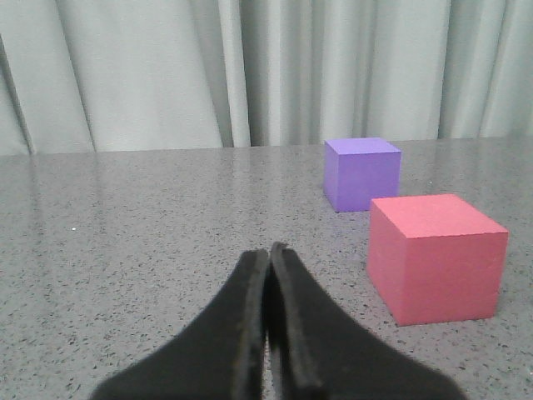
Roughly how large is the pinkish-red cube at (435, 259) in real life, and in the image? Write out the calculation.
Real size ~ 8.4 cm
Opposite edges: (368, 263), (504, 255)
Size in pixels = sqrt((504 - 368)**2 + (263 - 255)**2) = 136 px
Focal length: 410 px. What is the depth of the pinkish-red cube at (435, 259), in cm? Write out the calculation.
Depth = focal length * real size / size in pixels = 410 * 8.4 / 136 = 25.3 cm
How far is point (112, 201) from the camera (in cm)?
44.8
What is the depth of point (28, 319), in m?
0.261
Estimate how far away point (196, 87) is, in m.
0.626
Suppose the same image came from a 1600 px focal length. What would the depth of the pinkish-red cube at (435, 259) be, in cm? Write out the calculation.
Depth = focal length * real size / size in pixels = 1600 * 8.4 / 136 = 98.8 cm
